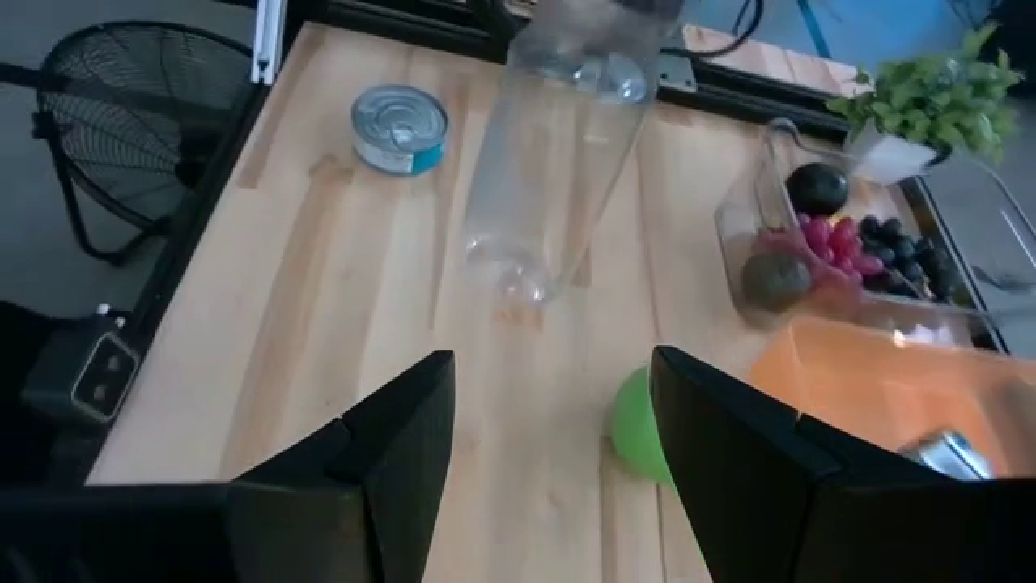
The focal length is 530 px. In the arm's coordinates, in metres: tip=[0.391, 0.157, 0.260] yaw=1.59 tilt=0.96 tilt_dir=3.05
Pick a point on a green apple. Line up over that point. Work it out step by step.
Green apple: at (635, 429)
Going straight down, the gripper lands at: (465, 553)
Offset right in the image ≈ 0.102 m
Offset up in the image ≈ 0.069 m
Image right, in the arm's axes = (cos(yaw), sin(yaw)) = (cos(1.59), sin(1.59)) = (-0.019, 1.000)
Image up, in the arm's axes = (-sin(yaw), cos(yaw)) = (-1.000, -0.019)
Move = offset right · image right + offset up · image up = 0.102 · (-0.019, 1.000) + 0.069 · (-1.000, -0.019) = (-0.071, 0.101) m
Goal = tip + move = (0.391, 0.157) + (-0.071, 0.101) = (0.320, 0.258) m
Distance to move = √((-0.071)² + 0.101²) = 0.123 m
Lined up before the move (within 0.02 m)? 0.123 ≥ 0.02, so no
